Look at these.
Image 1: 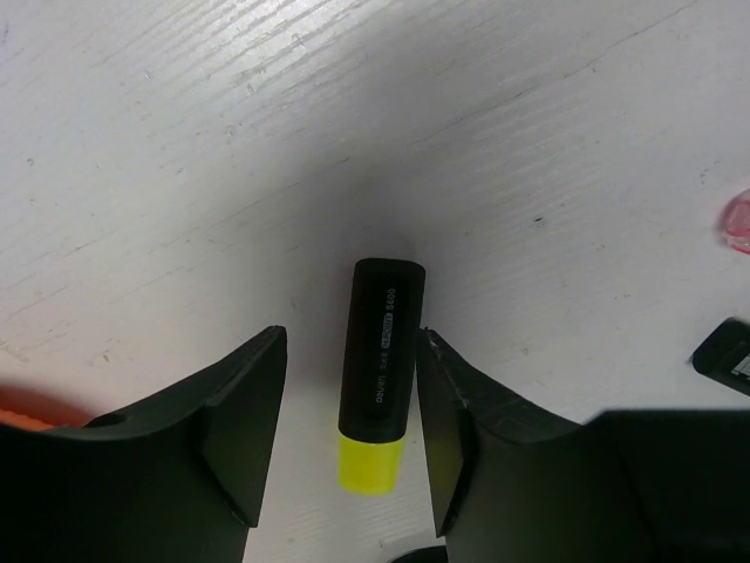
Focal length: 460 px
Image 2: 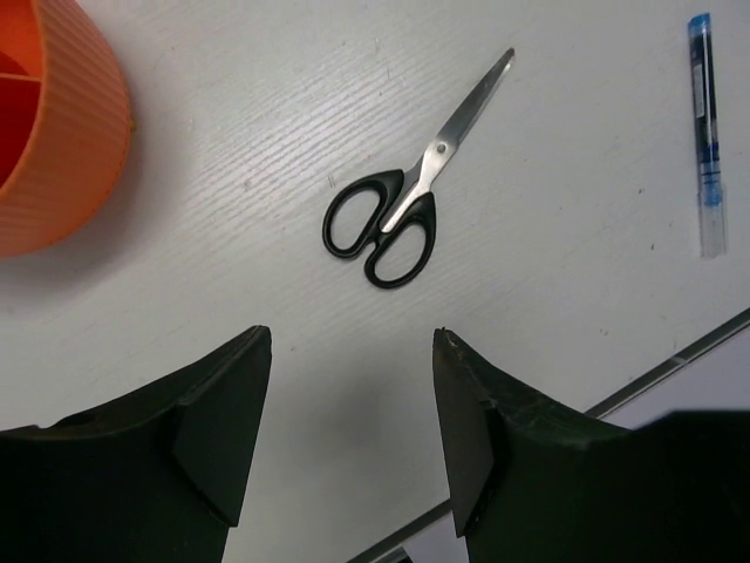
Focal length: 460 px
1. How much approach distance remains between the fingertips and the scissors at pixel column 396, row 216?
11.6 cm
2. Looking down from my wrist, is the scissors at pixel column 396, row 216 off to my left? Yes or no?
no
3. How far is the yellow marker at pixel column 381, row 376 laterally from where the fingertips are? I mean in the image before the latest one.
right: 1.1 cm
